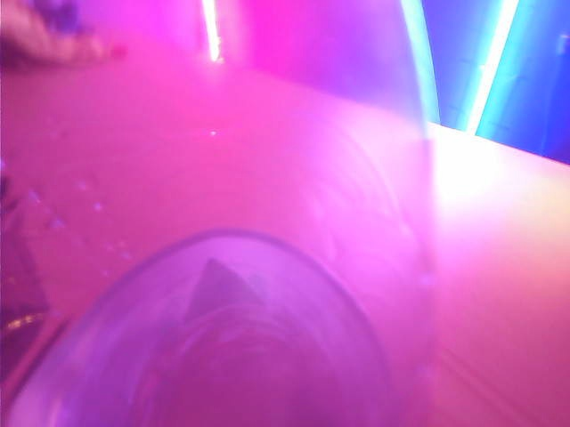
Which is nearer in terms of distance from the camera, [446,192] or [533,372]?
[533,372]

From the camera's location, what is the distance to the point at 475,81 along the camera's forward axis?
1.546 metres

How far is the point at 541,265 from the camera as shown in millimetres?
330

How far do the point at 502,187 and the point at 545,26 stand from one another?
4.059ft

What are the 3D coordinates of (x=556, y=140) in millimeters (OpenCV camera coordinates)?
(953, -256, 1457)

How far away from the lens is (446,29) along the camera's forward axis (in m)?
1.528

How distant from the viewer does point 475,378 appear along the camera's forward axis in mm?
245

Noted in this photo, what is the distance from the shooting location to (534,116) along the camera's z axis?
4.809 feet

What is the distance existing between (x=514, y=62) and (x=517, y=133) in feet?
0.857

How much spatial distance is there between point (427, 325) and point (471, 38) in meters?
1.517

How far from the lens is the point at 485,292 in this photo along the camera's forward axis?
30.3 centimetres

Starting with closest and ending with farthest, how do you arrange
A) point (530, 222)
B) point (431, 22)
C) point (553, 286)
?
point (553, 286)
point (530, 222)
point (431, 22)

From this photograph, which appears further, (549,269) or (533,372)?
(549,269)

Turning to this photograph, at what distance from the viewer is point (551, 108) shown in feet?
4.660

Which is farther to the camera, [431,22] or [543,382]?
[431,22]

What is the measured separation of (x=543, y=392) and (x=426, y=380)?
0.226ft

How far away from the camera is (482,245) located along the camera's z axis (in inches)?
13.74

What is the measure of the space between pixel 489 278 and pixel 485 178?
0.543ft

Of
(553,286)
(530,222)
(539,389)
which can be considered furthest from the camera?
(530,222)

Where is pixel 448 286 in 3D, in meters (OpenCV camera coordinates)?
(0.119, 0.056, 0.306)

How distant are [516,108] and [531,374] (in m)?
1.502

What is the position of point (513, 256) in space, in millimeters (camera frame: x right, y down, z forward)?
(185, 37, 338)

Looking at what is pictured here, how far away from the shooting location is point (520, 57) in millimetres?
1415
